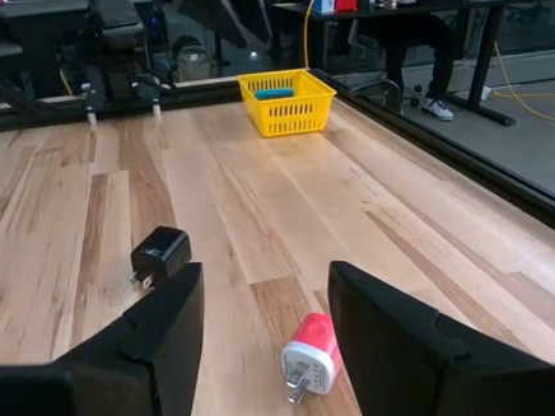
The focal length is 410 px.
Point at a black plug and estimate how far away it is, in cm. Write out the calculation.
Pixel: (159, 256)
Opposite edges: (133, 283), (184, 233)
Size in pixels = √((184 - 133)² + (283 - 233)²) = 71 px
Physical size ≈ 5.6 cm
Distance = focal length · physical size / size in pixels = 410 · 5.6 / 71 = 32.3 cm
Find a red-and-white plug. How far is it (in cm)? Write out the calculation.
Pixel: (309, 356)
Opposite edges: (301, 325), (319, 394)
Size in pixels = √((319 - 301)² + (394 - 325)²) = 71 px
Physical size ≈ 3.8 cm
Distance = focal length · physical size / size in pixels = 410 · 3.8 / 71 = 21.9 cm
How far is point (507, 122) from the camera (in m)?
3.36
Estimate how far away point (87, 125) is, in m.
0.72
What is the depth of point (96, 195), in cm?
47.8
